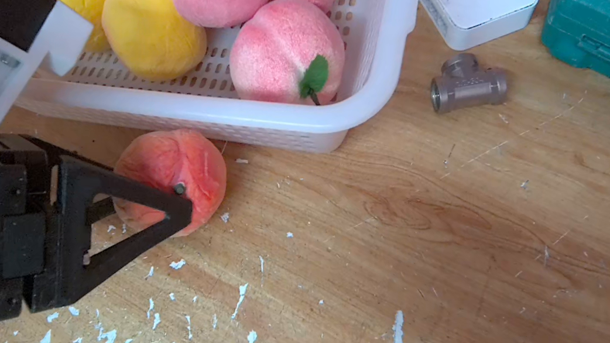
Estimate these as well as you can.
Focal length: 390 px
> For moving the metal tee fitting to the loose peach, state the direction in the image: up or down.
Down
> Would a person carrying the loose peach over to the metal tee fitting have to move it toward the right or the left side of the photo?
Right
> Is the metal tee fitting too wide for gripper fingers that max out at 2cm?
Yes
